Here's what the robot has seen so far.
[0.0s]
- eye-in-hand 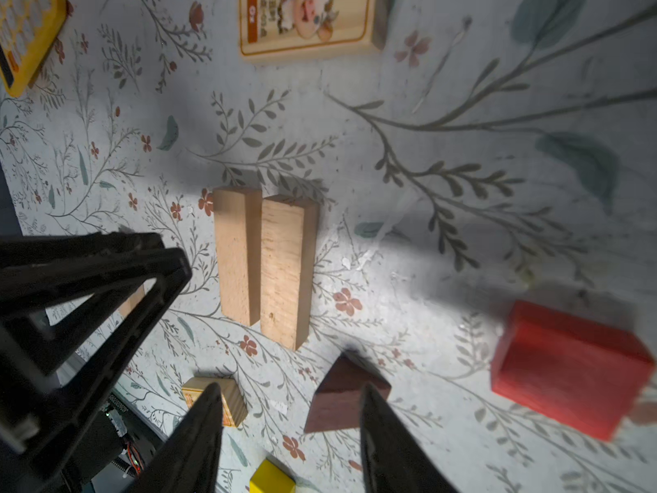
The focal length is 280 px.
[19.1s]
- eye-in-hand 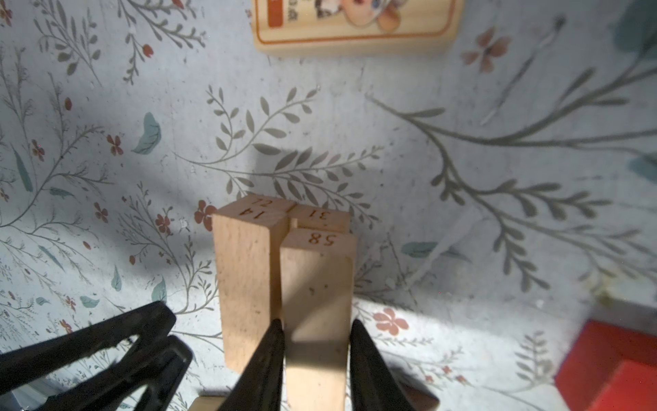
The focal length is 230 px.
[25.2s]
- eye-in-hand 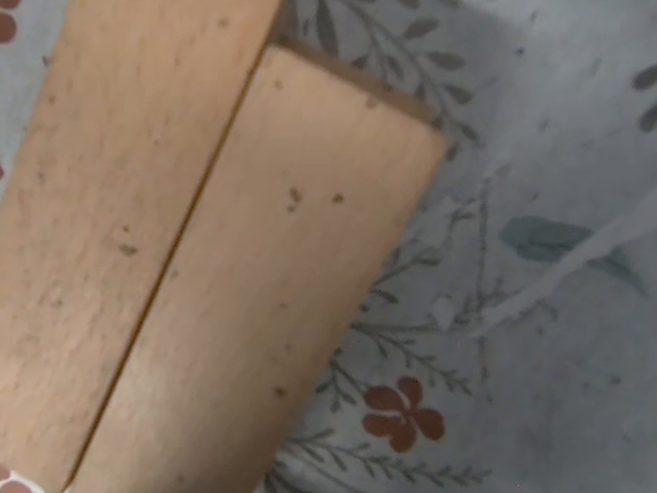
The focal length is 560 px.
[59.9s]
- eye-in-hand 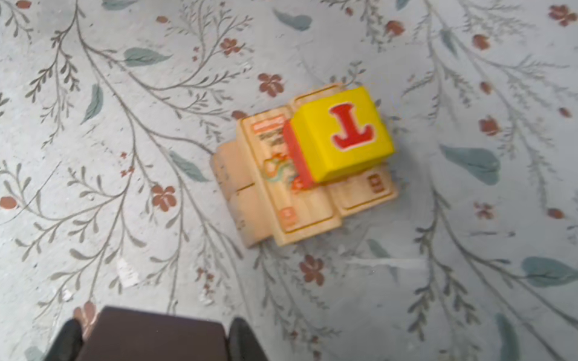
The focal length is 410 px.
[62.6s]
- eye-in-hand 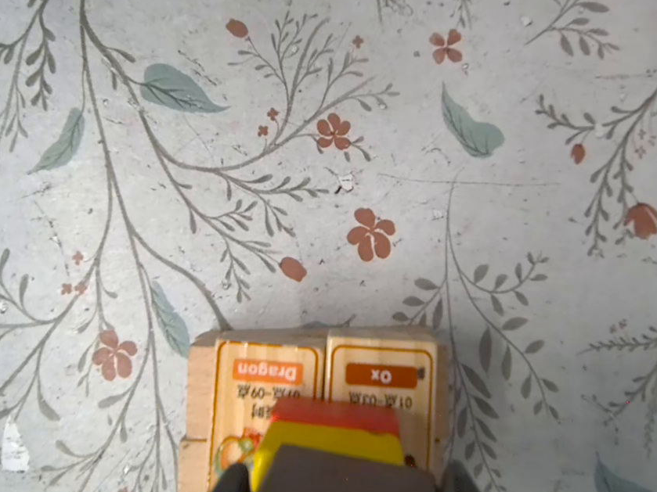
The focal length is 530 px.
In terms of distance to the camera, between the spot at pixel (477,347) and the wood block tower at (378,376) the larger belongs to the spot at pixel (477,347).
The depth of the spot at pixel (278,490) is 3.4 inches.
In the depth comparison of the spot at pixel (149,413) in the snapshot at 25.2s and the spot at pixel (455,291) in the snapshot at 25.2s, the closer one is the spot at pixel (149,413) in the snapshot at 25.2s.
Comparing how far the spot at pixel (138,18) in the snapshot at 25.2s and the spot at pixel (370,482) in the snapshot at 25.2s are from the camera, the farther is the spot at pixel (370,482) in the snapshot at 25.2s.
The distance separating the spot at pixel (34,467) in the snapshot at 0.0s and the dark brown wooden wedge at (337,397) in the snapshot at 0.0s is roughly 4.4 inches.
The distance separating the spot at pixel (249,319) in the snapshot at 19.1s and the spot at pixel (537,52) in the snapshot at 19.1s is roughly 4.9 inches.
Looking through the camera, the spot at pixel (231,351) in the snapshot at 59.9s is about 3.7 inches away.
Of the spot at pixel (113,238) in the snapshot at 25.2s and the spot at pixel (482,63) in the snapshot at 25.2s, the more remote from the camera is the spot at pixel (482,63) in the snapshot at 25.2s.
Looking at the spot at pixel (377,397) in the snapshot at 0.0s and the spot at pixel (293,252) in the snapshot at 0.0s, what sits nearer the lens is the spot at pixel (377,397) in the snapshot at 0.0s.
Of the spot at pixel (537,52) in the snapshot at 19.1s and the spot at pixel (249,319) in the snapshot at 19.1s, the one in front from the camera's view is the spot at pixel (537,52) in the snapshot at 19.1s.
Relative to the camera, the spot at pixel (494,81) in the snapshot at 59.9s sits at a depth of 11.9 inches.
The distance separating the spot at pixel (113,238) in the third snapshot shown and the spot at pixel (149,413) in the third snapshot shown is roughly 1.0 inches.
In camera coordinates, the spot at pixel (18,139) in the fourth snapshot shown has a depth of 8.4 inches.
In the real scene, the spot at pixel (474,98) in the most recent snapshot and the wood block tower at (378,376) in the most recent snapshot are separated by 3.9 inches, point to point.
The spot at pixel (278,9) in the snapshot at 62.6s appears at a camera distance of 7.3 inches.
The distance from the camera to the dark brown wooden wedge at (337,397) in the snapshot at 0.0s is 5.3 inches.
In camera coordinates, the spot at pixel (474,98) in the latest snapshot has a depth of 7.1 inches.
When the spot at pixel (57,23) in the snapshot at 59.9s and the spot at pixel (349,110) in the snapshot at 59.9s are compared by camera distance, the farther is the spot at pixel (57,23) in the snapshot at 59.9s.
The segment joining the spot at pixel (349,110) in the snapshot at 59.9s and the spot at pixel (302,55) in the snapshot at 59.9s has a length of 4.2 inches.
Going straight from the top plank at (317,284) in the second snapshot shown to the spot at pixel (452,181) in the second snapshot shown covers 2.3 inches.
